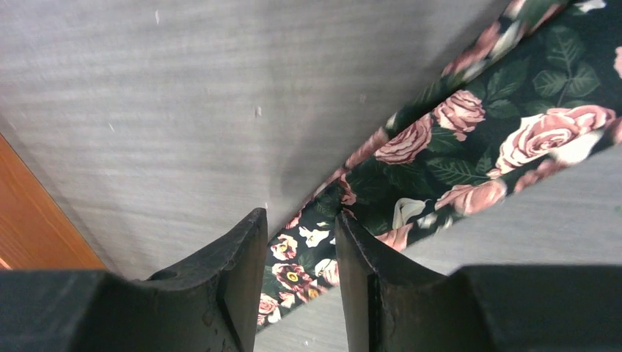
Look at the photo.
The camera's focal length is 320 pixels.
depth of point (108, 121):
7 inches.
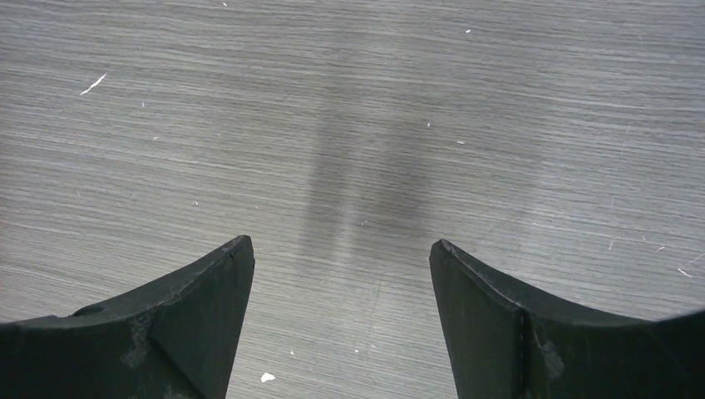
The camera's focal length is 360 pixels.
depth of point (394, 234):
9 inches.
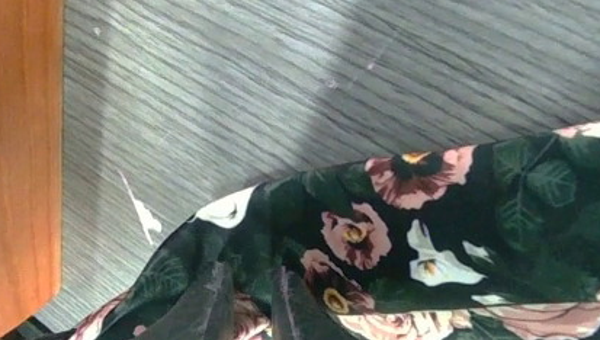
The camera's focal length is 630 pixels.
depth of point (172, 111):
6 inches.
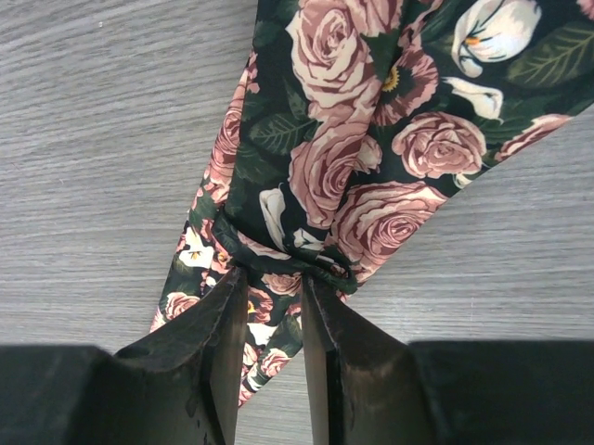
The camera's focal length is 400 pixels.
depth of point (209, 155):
5 inches.
